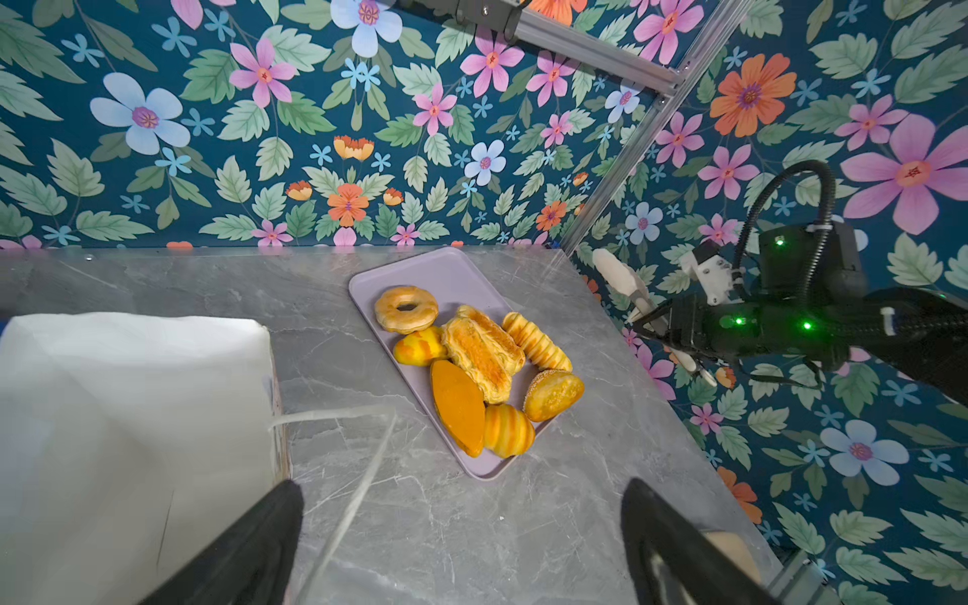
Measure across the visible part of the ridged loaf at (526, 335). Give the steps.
Actual size ≈ 12.7 cm
Edges: (506, 315), (560, 370)
Apparent size = sqrt((560 - 506)^2 + (370 - 315)^2) = 77 px
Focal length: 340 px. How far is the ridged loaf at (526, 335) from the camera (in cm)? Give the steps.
Distance = focal length * actual size / apparent size = 340 * 12.7 / 77 = 56.1 cm
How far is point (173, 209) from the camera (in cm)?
49.8
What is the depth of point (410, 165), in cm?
60.1
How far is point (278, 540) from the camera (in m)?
0.073
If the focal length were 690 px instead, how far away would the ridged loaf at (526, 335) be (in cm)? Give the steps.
Distance = focal length * actual size / apparent size = 690 * 12.7 / 77 = 113.8 cm
